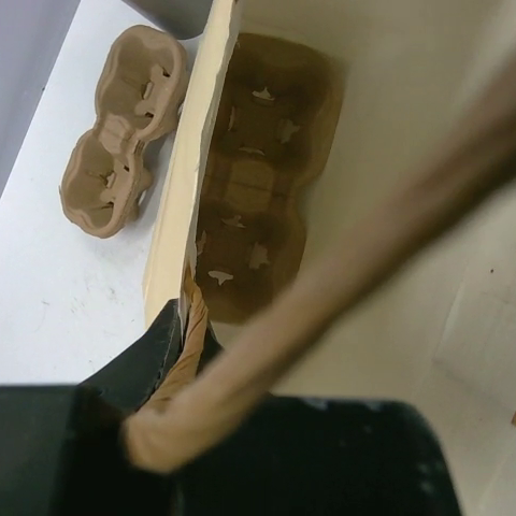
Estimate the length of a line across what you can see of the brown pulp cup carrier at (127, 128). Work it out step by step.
Real span ≈ 20.9 cm
Edges: (89, 232), (163, 34)
Apparent span = √((163 − 89)² + (232 − 34)²) = 211 px
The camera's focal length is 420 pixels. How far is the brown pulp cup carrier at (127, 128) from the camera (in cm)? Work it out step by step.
Distance = focal length × real span / apparent span = 420 × 20.9 / 211 = 41.6 cm
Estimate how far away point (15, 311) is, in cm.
62.3
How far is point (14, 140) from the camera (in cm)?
63.3
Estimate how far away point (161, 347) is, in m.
0.099
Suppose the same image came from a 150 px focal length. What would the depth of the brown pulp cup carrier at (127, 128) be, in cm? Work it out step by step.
Distance = focal length × real span / apparent span = 150 × 20.9 / 211 = 14.9 cm
